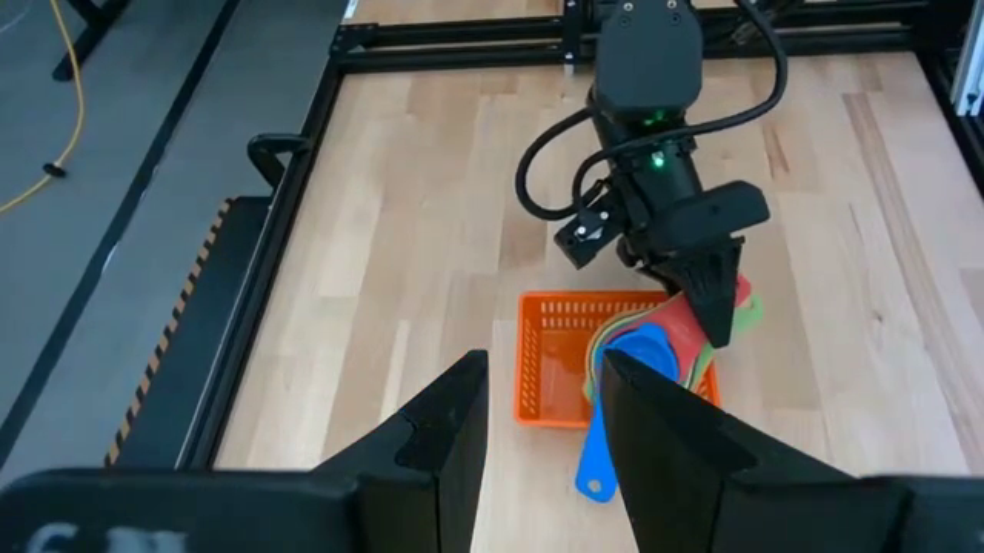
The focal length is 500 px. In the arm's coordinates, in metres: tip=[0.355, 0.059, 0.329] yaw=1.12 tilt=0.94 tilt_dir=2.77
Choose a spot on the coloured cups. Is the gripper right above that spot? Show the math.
Coloured cups: pixel (663, 349)
Going straight down, the gripper lands at: (559, 542)
Offset right in the image ≈ 0.076 m
Offset up in the image ≈ 0.101 m
Image right, in the arm's axes = (cos(yaw), sin(yaw)) = (cos(1.12), sin(1.12)) = (0.436, 0.900)
Image up, in the arm's axes = (-sin(yaw), cos(yaw)) = (-0.900, 0.436)
Move = offset right · image right + offset up · image up = 0.076 · (0.436, 0.900) + 0.101 · (-0.900, 0.436) = (-0.058, 0.112) m
Target = tip + move = (0.355, 0.059) + (-0.058, 0.112) = (0.297, 0.171) m
Distance to move = √((-0.058)² + 0.112²) = 0.126 m
Lined up (within 0.02 m)? 0.126 ≥ 0.02, so no
